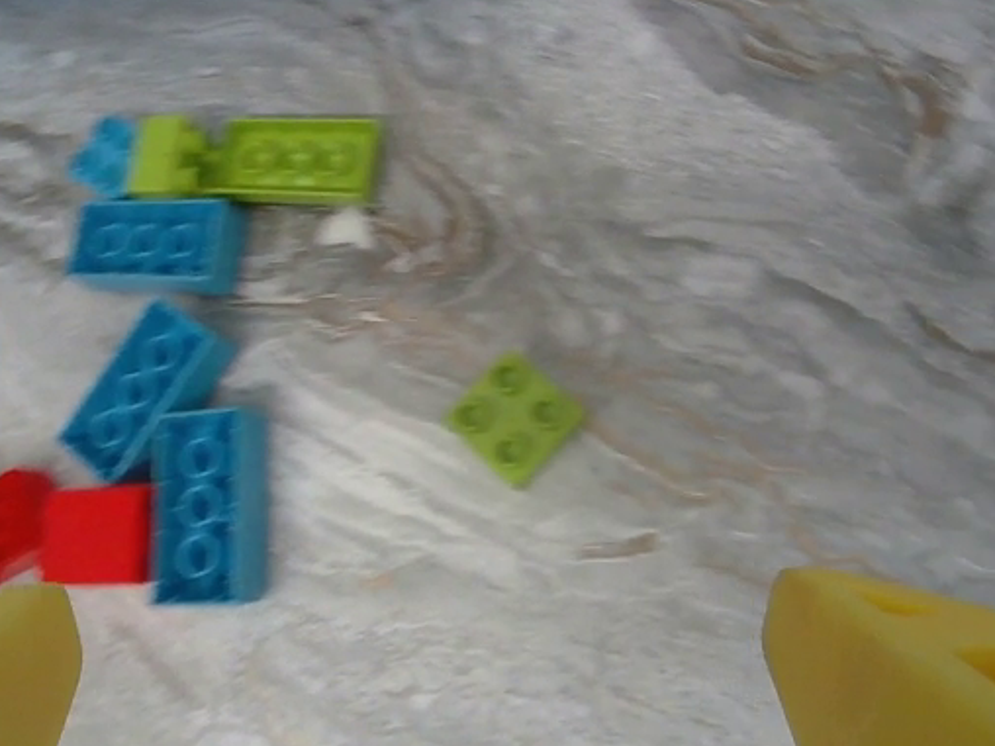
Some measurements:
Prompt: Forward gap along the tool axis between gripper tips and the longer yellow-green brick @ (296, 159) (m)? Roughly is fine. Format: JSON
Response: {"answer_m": 0.23}

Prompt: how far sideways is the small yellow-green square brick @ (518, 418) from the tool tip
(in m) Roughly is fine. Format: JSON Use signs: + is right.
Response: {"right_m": 0.03}

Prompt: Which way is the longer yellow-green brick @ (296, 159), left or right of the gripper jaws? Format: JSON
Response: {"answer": "left"}

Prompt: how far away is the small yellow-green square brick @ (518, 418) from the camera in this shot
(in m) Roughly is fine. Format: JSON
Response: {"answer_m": 0.23}

